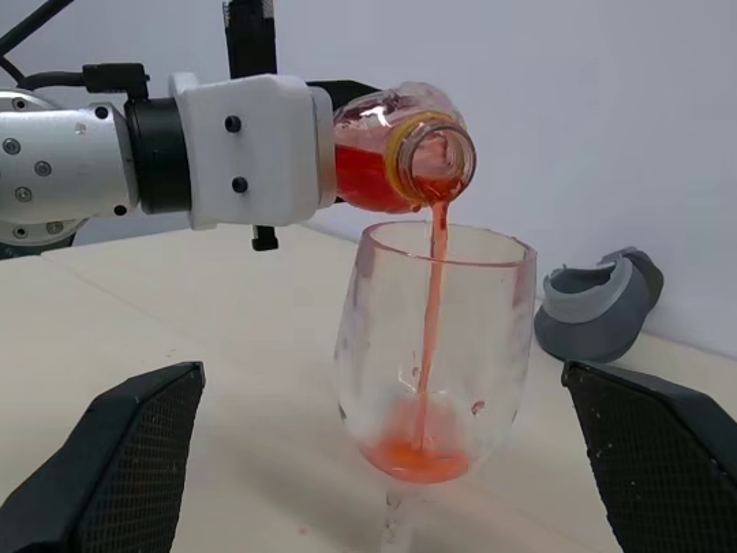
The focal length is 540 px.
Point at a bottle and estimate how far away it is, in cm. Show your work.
Location: (406, 156)
Edges: (385, 90), (416, 209)
Size in the image = sqrt((416 - 385)**2 + (209 - 90)**2) = 123 px
Physical size ~ 4.9 cm
Distance = focal length * physical size / size in the image = 540 * 4.9 / 123 = 21.5 cm
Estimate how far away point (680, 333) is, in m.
0.57
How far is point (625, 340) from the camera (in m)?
0.47
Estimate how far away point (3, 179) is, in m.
0.19
